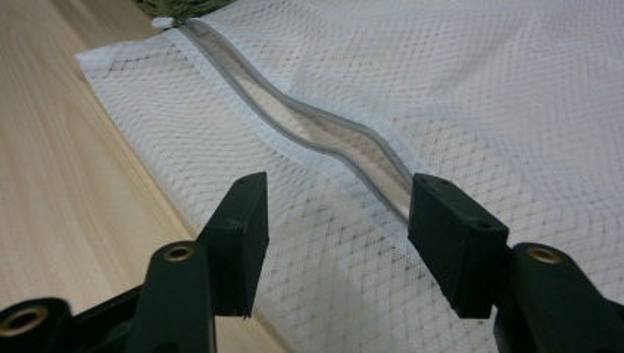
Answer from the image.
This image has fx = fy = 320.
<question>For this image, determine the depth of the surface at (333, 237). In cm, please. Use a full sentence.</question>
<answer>Relative to the camera, the surface at (333, 237) sits at a depth of 14.8 centimetres.</answer>
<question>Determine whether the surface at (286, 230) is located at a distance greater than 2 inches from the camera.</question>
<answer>Yes</answer>
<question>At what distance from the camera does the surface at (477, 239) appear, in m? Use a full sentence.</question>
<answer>The surface at (477, 239) sits 0.069 metres from the camera.</answer>
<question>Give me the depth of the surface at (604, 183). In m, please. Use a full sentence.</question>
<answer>The camera sees the surface at (604, 183) at a depth of 0.177 metres.</answer>
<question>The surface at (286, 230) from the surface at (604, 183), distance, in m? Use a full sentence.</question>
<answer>The actual distance between the surface at (286, 230) and the surface at (604, 183) is close to 0.179 metres.</answer>
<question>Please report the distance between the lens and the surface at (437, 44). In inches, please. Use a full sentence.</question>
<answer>The distance from the camera to the surface at (437, 44) is 9.4 inches.</answer>
